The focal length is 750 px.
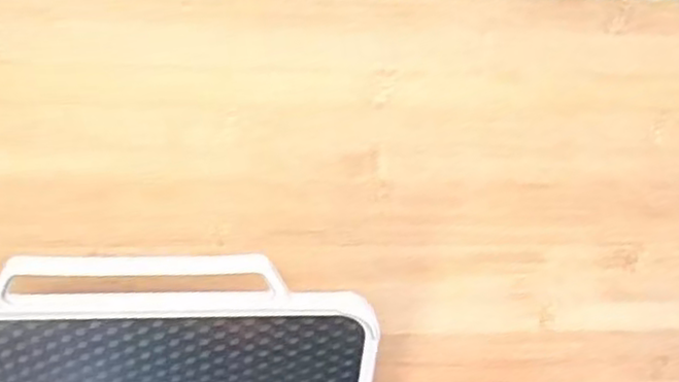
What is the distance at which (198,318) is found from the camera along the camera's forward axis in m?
0.437

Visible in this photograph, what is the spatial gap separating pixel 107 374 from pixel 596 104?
36.1 centimetres

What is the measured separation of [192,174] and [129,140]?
45 mm

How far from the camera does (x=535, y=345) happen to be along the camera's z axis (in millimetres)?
575

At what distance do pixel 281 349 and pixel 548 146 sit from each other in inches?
8.87

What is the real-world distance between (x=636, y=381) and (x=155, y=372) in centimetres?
39.1

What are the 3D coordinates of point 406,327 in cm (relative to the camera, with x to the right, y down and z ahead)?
(4.9, 10.4, 55.6)

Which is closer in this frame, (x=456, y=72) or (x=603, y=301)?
(x=456, y=72)

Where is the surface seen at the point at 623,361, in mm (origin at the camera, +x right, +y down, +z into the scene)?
(226, 139, 600)

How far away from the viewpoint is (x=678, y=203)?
0.558 meters

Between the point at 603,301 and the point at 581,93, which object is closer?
the point at 581,93

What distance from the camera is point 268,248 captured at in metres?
0.518

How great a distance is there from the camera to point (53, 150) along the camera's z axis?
1.542 feet

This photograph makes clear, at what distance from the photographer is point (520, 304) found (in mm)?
561

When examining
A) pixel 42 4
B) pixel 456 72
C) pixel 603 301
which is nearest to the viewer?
pixel 42 4

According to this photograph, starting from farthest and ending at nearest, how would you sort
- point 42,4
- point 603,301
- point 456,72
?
point 603,301, point 456,72, point 42,4

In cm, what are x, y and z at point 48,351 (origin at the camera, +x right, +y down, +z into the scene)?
(-17.7, 9.8, 43.7)

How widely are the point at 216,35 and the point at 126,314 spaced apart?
175 millimetres

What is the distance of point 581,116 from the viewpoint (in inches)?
20.41

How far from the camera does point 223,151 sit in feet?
1.601

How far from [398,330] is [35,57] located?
308 mm

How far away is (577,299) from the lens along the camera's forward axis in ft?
1.870
